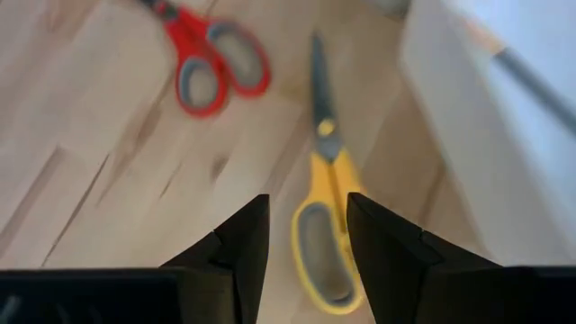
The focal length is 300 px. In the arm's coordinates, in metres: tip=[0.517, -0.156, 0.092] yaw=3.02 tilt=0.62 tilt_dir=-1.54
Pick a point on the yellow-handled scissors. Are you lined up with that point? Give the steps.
Yellow-handled scissors: at (322, 236)
Spot straight below the gripper: (317, 223)
Error right in the picture ≈ 0.003 m
Error up in the picture ≈ -0.009 m
Picture right, in the arm's axes = (cos(yaw), sin(yaw)) = (cos(3.02), sin(3.02)) = (-0.993, 0.121)
Picture up, in the arm's axes = (-sin(yaw), cos(yaw)) = (-0.121, -0.993)
Move = error right * picture right + error up * picture up = 0.003 * (-0.993, 0.121) + (-0.009) * (-0.121, -0.993) = (-0.002, 0.009) m
New position = tip + move = (0.517, -0.156) + (-0.002, 0.009) = (0.515, -0.147) m
Distance to move = sqrt((-0.002)^2 + 0.009^2) = 0.009 m
Lined up (within 0.02 m)? 0.009 < 0.02, so yes
